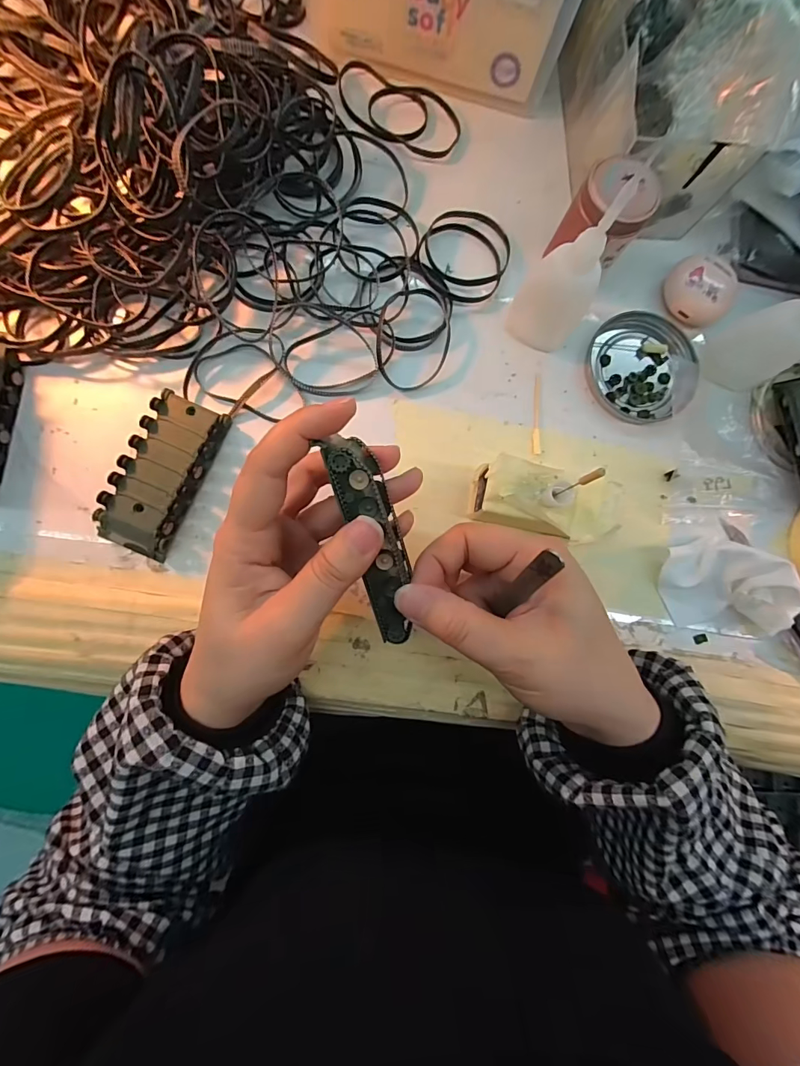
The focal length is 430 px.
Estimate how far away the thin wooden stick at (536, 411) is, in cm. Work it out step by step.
Edge pixels: (536, 374), (536, 458)
Real size ≈ 5.7 cm
Apparent size = 458 − 374 = 84 px
Depth = focal length × real size / apparent size = 430 × 5.7 / 84 = 29.2 cm
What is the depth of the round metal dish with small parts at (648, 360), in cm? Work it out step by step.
Edge pixels: (640, 310), (640, 425)
Real size ≈ 8.1 cm
Apparent size = 425 − 310 = 115 px
Depth = focal length × real size / apparent size = 430 × 8.1 / 115 = 30.3 cm
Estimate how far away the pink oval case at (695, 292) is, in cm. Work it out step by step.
Edge pixels: (661, 290), (737, 290)
Real size ≈ 5.4 cm
Apparent size = 737 − 661 = 76 px
Depth = focal length × real size / apparent size = 430 × 5.4 / 76 = 30.6 cm
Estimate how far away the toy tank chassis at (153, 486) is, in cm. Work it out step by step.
Edge pixels: (192, 402), (122, 546)
Real size ≈ 9.8 cm
Apparent size = √((192 − 122)² + (546 − 402)²) = 160 px
Depth = focal length × real size / apparent size = 430 × 9.8 / 160 = 26.3 cm
